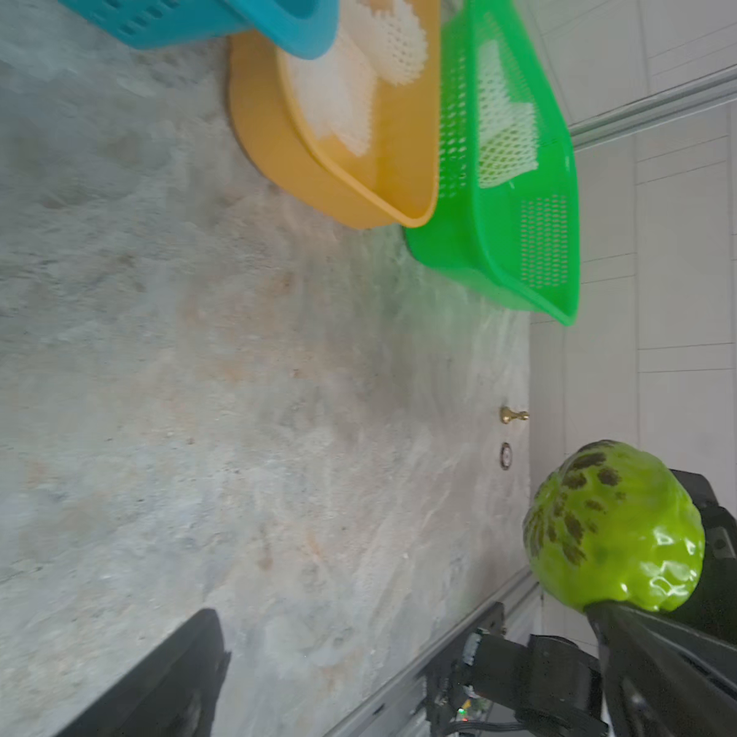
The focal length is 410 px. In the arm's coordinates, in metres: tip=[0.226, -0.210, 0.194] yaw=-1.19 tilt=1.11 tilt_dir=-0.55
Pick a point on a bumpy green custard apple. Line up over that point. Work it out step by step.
Bumpy green custard apple: at (613, 533)
Where the gripper would land: (88, 529)
Error right in the image ≈ 0.102 m
Error up in the image ≈ 0.002 m
Image right, in the arm's axes = (cos(yaw), sin(yaw)) = (cos(-1.19), sin(-1.19)) = (0.372, -0.928)
Image up, in the arm's axes = (-sin(yaw), cos(yaw)) = (0.928, 0.372)
Move = error right * image right + error up * image up = 0.102 * (0.372, -0.928) + 0.002 * (0.928, 0.372) = (0.040, -0.094) m
Goal = tip + move = (0.226, -0.210) + (0.040, -0.094) = (0.266, -0.304) m
Distance to move = sqrt(0.040^2 + (-0.094)^2) = 0.102 m
Lined up before the move (within 0.02 m)? 0.102 >= 0.02, so no
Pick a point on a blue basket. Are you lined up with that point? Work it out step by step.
Blue basket: at (150, 24)
Where the gripper would land: (88, 529)
Error right in the image ≈ -0.004 m
Error up in the image ≈ 0.210 m
Image right, in the arm's axes = (cos(yaw), sin(yaw)) = (cos(-1.19), sin(-1.19)) = (0.372, -0.928)
Image up, in the arm's axes = (-sin(yaw), cos(yaw)) = (0.928, 0.372)
Move = error right * image right + error up * image up = -0.004 * (0.372, -0.928) + 0.210 * (0.928, 0.372) = (0.193, 0.082) m
Goal = tip + move = (0.226, -0.210) + (0.193, 0.082) = (0.419, -0.128) m
Distance to move = sqrt(0.193^2 + 0.082^2) = 0.210 m
Lined up (within 0.02 m)? 0.210 >= 0.02, so no
